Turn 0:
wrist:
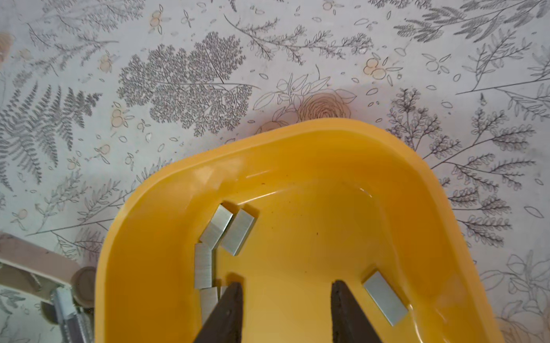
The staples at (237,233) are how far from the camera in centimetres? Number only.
18.2

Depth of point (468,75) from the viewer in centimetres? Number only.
17.3

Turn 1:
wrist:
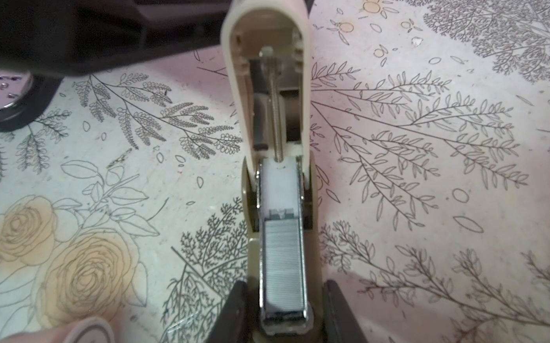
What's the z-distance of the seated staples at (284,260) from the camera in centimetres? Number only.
9.2

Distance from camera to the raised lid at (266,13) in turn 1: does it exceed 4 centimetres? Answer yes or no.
yes

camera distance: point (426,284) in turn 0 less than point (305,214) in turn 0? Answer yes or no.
yes

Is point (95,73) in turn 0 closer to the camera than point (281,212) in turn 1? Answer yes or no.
no

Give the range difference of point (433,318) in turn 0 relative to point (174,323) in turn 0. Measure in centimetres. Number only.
-2.4

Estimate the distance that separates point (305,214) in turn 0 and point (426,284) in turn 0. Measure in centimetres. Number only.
7.7

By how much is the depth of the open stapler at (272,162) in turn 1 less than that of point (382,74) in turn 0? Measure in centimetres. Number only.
8.8

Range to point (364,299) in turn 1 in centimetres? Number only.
10.2

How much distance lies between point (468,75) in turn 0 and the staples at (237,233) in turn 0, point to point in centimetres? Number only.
18.8

